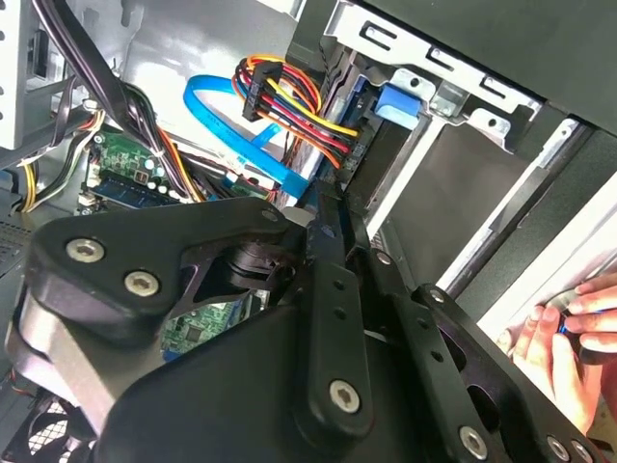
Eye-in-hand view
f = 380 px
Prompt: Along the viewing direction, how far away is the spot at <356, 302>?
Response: 0.088 metres

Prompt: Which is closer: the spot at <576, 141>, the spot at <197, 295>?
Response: The spot at <197, 295>

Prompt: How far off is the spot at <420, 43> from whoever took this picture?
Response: 0.126 metres

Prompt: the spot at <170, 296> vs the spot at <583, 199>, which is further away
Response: The spot at <583, 199>

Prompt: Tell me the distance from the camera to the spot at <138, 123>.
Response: 0.231 metres

